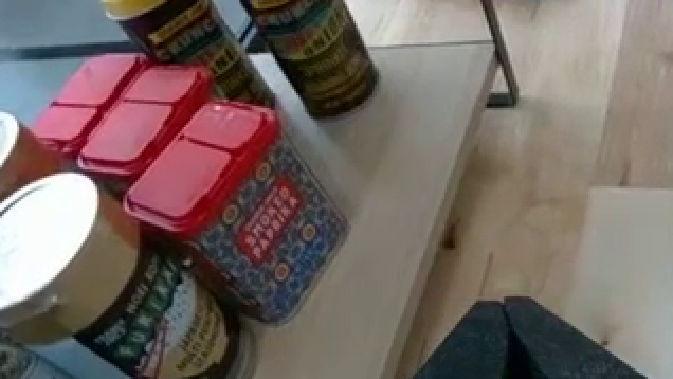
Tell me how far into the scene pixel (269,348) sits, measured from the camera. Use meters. 0.319m
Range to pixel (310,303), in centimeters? 32.5cm
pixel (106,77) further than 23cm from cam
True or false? True
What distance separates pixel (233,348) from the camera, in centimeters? 30.3cm
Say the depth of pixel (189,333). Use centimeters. 27.8cm
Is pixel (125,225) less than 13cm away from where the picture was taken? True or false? False
